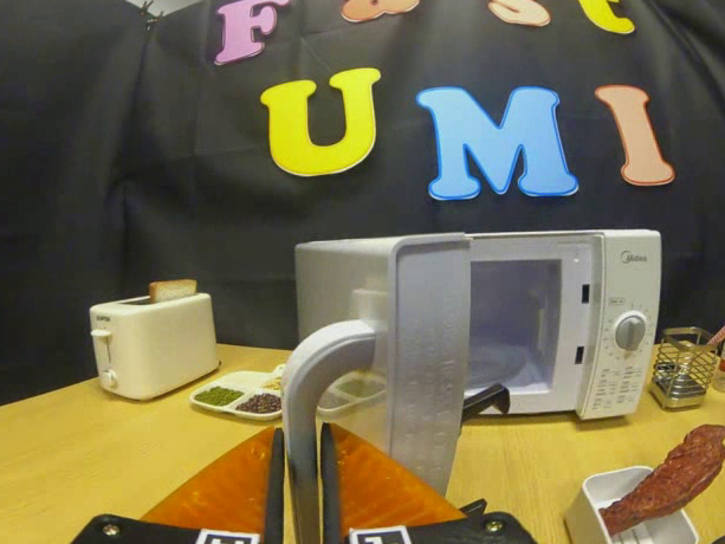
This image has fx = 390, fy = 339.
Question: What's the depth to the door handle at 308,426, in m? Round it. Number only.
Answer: 0.12

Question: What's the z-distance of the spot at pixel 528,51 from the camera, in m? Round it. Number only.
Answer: 0.75

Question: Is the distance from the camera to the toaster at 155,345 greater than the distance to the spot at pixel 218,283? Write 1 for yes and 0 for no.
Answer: 0

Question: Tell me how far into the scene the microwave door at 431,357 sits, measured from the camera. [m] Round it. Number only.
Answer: 0.13

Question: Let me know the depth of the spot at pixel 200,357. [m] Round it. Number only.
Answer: 0.60

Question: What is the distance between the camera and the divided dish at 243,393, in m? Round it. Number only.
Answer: 0.52

